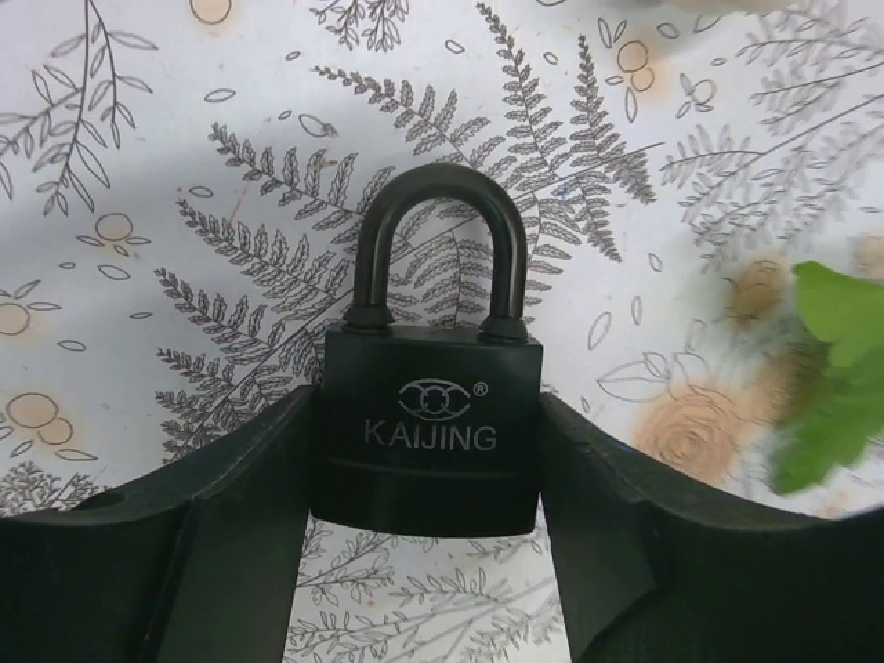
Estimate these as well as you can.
After turning the picture upside down, would the black padlock end up nearer the top edge than the green leaf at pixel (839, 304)? -> Yes
Measuring sideways from the green leaf, which edge of the frame, left or right, could a ruler reach in the shortest distance? -> Right
Which direction would be a mistaken instruction for sliding from the black padlock over to the green leaf in this image, right or left? -> Left
